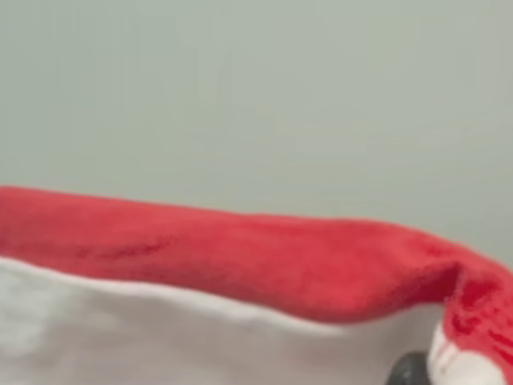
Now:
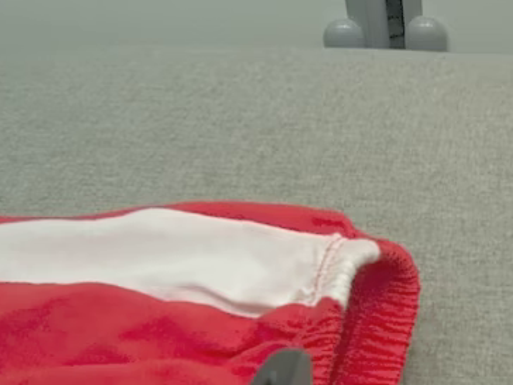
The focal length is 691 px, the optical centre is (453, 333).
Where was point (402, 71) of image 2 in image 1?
out of view
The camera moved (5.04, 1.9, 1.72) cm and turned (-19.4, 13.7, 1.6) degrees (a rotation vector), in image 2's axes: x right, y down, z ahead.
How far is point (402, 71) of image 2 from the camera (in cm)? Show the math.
Same point in image 1: out of view, so can't triangulate
Estimated depth ≈ 34.4 cm
